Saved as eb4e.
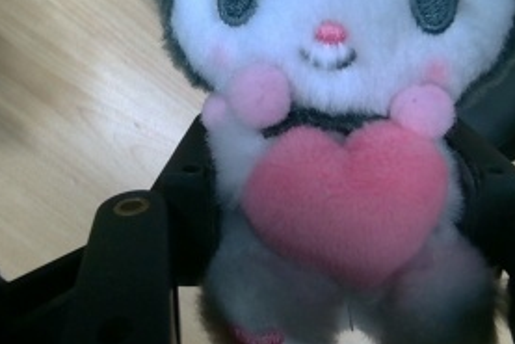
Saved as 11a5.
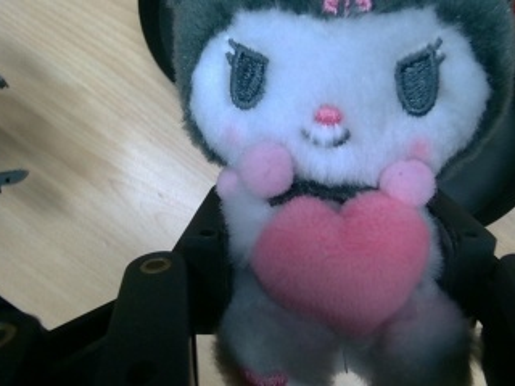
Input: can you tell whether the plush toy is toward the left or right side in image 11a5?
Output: Right.
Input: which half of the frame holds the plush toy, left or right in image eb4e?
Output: Right.
